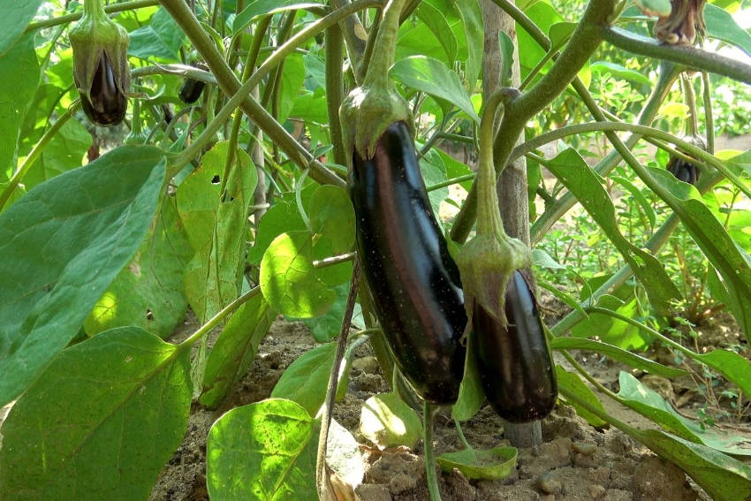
Of the eggplant located at 409,267 and the green leaf located at 216,228, which has the smaller depth?
the eggplant
Distance of the spot at pixel 65,189 from the lens? Use inches.
roughly 25.4 in
Estimate the distance between the camera and the green calyx located at 490,236. Use inches.
roughly 24.5 in
Determine the distance from the small unripe eggplant located at 516,356 to the spot at pixel 69,310. Use inches.
roughly 10.1 in
